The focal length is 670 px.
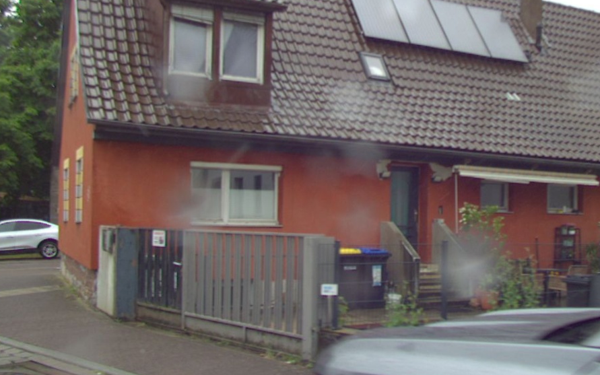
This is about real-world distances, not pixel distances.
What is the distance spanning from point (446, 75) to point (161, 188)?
7546mm

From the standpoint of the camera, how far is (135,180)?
11514mm

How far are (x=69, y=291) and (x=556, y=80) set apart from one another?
1295cm

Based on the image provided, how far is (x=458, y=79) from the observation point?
15939 mm

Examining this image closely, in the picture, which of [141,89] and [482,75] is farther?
[482,75]

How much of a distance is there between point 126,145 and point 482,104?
8122 mm

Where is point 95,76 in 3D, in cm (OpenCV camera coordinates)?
(-347, -183, 1188)

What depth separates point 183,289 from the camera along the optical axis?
9120 millimetres

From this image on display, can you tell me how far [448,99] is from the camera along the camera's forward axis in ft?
49.4

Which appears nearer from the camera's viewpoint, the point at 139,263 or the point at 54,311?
the point at 139,263

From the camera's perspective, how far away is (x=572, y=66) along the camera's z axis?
18.2m

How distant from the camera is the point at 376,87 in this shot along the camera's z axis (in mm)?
14624

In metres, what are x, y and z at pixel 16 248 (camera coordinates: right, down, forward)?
(-10.87, 2.29, 26.89)

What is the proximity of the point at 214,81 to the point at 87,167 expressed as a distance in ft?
8.57

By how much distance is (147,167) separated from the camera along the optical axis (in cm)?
1159

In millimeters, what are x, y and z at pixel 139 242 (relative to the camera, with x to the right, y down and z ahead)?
(-2342, 781, 10117)

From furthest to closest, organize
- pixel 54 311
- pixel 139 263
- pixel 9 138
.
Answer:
pixel 9 138, pixel 54 311, pixel 139 263

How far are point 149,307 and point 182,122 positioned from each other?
3.19 metres

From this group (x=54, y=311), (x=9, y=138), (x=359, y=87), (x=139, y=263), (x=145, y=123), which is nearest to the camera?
(x=139, y=263)

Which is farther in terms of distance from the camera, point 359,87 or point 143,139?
point 359,87

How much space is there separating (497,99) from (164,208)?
27.8 ft

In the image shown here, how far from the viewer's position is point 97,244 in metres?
11.3

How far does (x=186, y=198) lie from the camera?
38.7 ft
